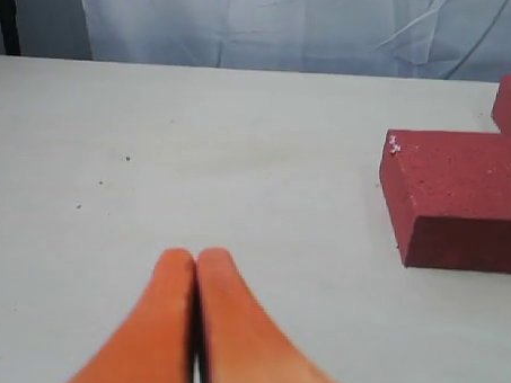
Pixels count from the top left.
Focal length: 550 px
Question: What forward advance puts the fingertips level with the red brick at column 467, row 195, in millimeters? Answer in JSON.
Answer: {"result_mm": 257}

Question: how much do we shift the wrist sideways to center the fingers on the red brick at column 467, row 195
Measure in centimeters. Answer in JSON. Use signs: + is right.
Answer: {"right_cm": 19.5}

